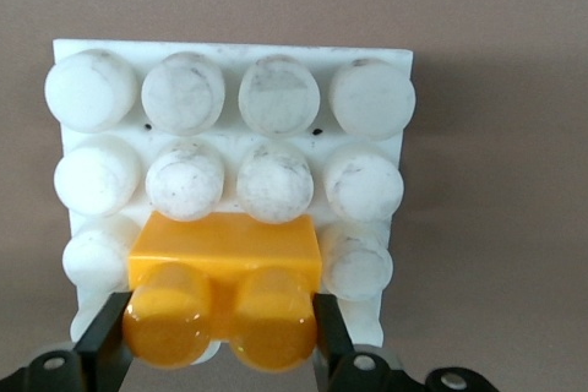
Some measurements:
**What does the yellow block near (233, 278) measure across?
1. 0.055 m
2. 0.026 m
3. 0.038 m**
1.

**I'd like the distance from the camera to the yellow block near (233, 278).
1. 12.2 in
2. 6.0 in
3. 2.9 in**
2.

